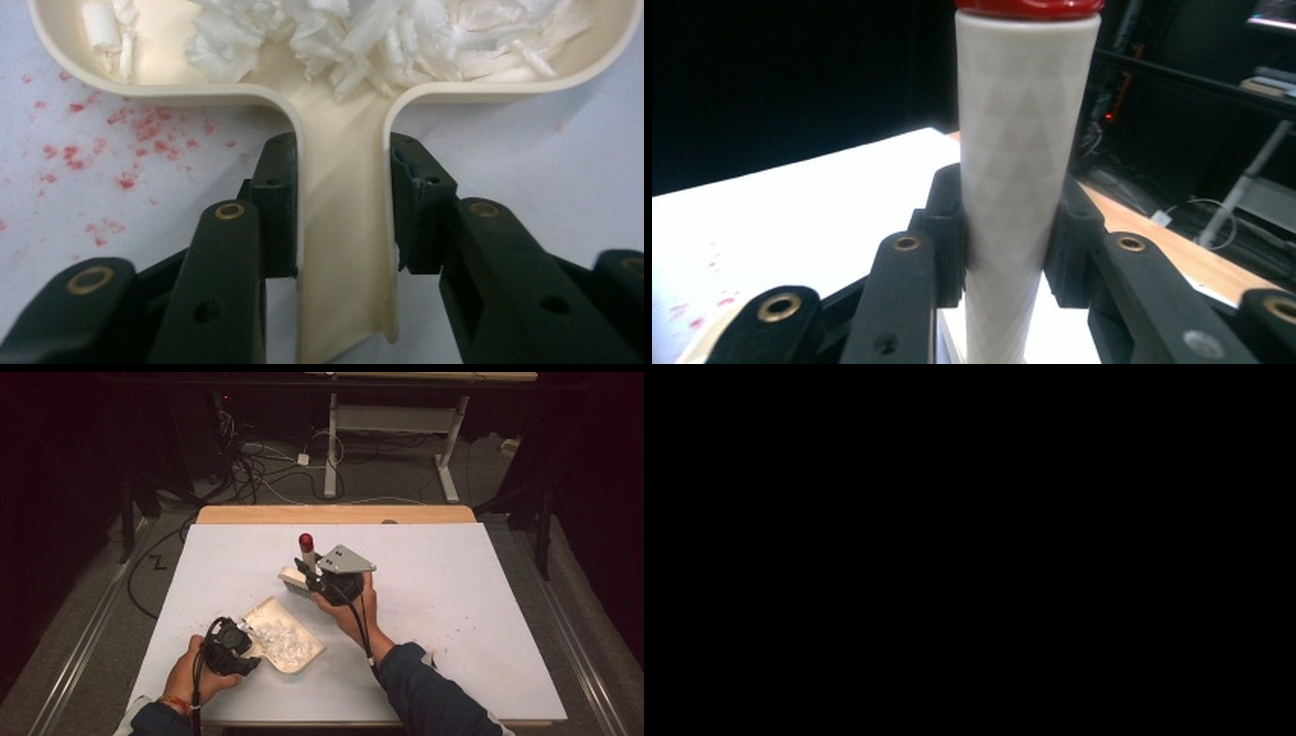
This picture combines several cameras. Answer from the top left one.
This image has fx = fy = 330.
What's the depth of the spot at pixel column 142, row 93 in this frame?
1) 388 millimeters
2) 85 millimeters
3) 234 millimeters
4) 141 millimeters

2)

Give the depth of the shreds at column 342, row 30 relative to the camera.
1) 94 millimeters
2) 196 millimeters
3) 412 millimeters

1)

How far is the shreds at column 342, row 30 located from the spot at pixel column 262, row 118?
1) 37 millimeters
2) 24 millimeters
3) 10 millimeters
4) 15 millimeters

1)

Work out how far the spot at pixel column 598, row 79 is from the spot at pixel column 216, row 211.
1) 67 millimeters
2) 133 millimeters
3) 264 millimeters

2)

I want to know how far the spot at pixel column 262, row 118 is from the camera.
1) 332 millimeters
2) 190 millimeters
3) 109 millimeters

3)

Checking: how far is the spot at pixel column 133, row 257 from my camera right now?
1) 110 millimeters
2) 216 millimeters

1)

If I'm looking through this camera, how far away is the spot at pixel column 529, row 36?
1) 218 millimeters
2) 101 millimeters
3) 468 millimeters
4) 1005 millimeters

2)

